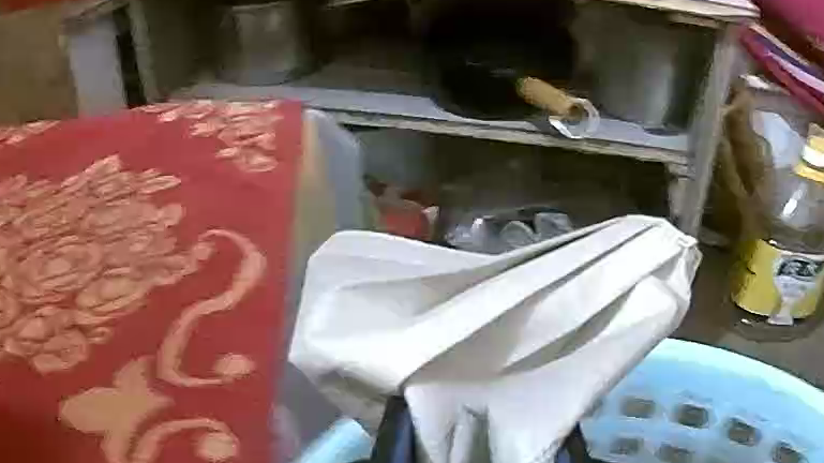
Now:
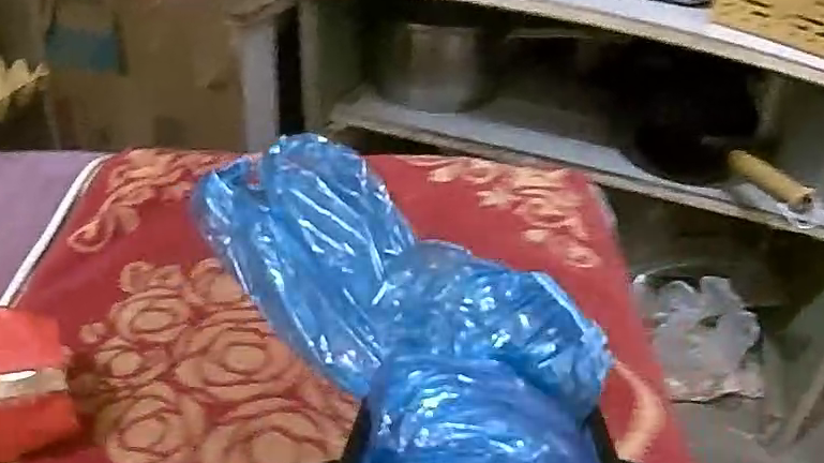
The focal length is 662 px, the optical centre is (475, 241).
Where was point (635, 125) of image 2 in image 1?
[441, 69]
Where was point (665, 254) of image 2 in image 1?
[518, 199]
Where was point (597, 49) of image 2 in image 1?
[426, 7]
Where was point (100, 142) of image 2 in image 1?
out of view
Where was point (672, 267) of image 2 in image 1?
[515, 210]
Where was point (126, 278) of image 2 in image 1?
out of view
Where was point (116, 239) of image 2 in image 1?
out of view
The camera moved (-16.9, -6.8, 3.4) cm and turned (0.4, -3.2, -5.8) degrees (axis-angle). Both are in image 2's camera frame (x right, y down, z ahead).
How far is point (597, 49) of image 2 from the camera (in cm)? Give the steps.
Same point in image 1: (426, 7)
Lens distortion: too large to triangulate
Depth ≈ 96.2 cm
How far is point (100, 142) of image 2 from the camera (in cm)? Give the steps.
Same point in image 1: out of view, so can't triangulate
Depth ≈ 76.5 cm
